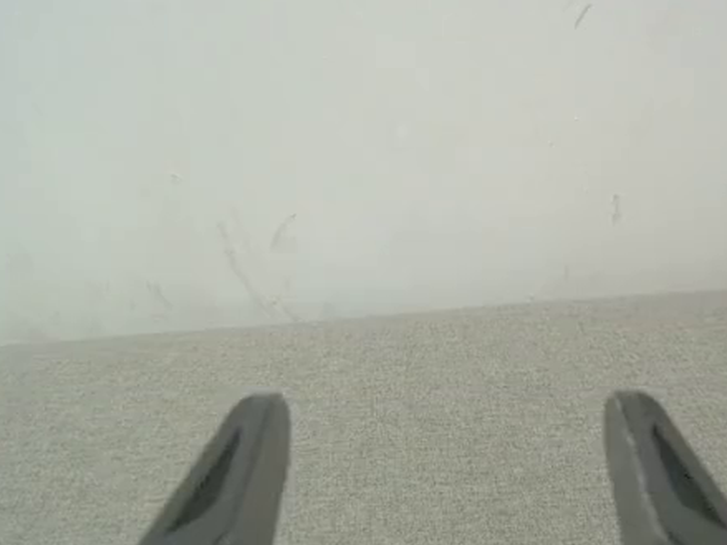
Q1. For the surface at column 620, row 78 and the surface at column 159, row 406, which is farther from the camera?
A1. I'd go with the surface at column 620, row 78.

Q2. For the surface at column 249, row 482 and the surface at column 719, row 81, which is farther from the camera?
A2. I'd go with the surface at column 719, row 81.

Q3. For the surface at column 696, row 226 and the surface at column 562, row 516, which is farther from the camera?
A3. I'd go with the surface at column 696, row 226.

Q4. Estimate depth: the surface at column 67, row 226. (in centimetres)
A4. Somewhere near 56.9 centimetres.

Q5. Work out how far the surface at column 696, row 226 is from the surface at column 620, row 78. (in centimetres)
A5. Best guess: 12.3 centimetres.

